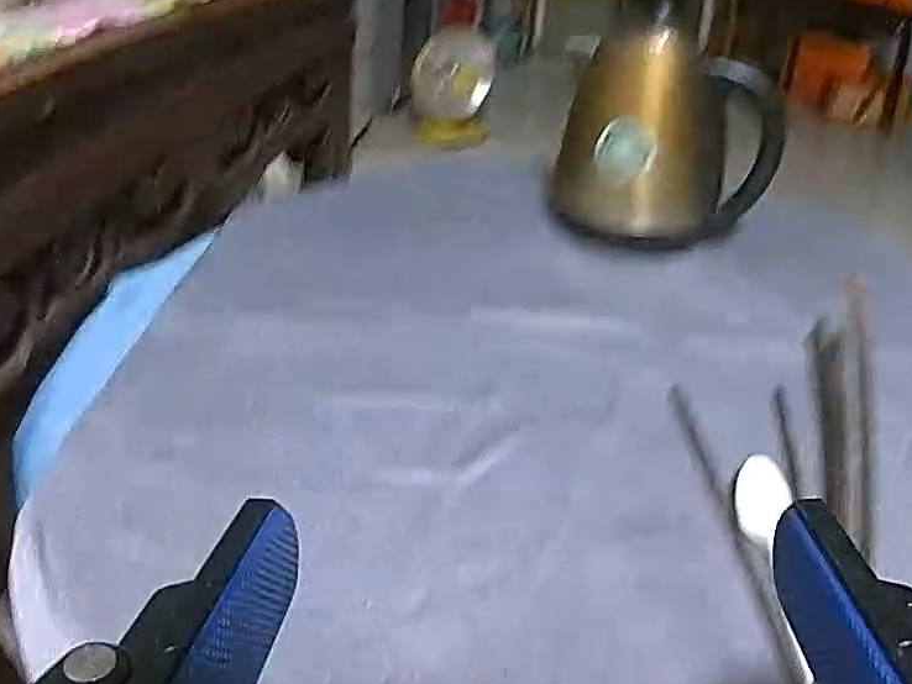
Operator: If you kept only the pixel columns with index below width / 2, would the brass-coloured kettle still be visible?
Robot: no
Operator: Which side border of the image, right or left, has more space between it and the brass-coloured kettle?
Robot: left
